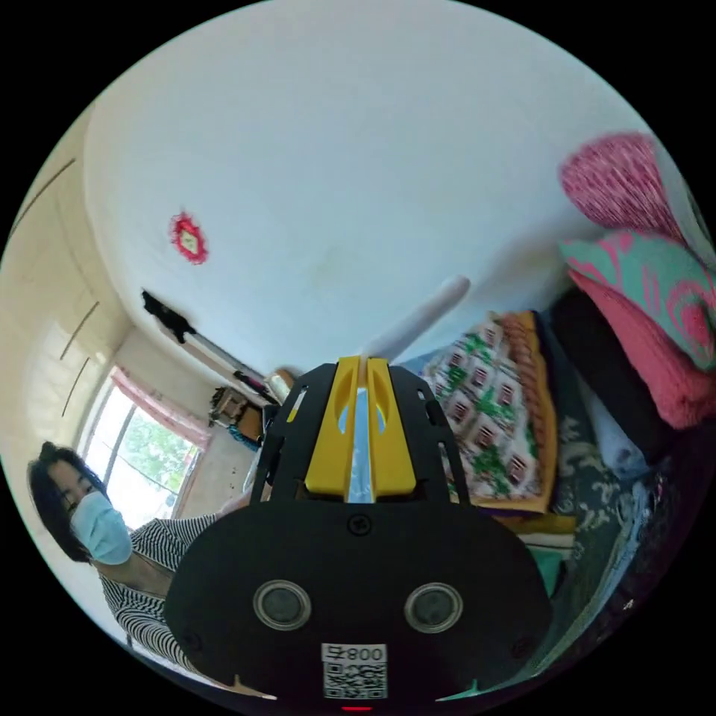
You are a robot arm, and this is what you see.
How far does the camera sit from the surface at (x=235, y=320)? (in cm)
Roughly 126.0 cm.
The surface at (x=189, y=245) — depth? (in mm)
Maybe 794 mm.
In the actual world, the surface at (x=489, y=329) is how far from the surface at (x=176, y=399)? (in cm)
I'd say 463.5 cm.
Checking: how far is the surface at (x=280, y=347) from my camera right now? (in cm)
About 134.3 cm from the camera.
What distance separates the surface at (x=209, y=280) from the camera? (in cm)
It's roughly 100.3 cm from the lens.
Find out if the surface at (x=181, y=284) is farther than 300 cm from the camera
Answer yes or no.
No.
